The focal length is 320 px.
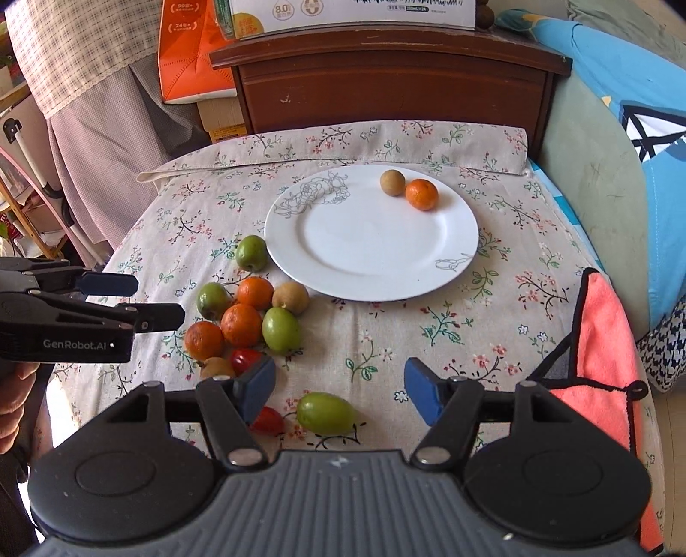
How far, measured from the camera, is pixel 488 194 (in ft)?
1.115

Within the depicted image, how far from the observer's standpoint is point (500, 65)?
30.1 centimetres

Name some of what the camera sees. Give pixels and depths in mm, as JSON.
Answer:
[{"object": "plate", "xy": [343, 257], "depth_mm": 277}]

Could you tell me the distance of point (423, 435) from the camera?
0.183 m

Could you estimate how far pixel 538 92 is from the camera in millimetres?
316

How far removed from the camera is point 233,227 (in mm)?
331

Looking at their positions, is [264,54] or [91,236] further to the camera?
[91,236]

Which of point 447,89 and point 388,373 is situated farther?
point 447,89

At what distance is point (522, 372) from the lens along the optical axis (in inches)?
7.84

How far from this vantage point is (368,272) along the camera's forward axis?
0.265 meters

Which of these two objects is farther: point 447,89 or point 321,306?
point 447,89

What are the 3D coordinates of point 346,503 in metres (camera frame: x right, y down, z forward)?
(0.001, 0.036, 0.045)

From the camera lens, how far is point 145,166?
0.516 metres

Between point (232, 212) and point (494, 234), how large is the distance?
0.944 feet

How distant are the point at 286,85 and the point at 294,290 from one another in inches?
12.25

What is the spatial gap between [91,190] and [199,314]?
1.710 ft

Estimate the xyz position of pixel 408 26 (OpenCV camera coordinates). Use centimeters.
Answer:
(9.0, -33.9, 30.1)

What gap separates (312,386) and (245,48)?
1.322ft
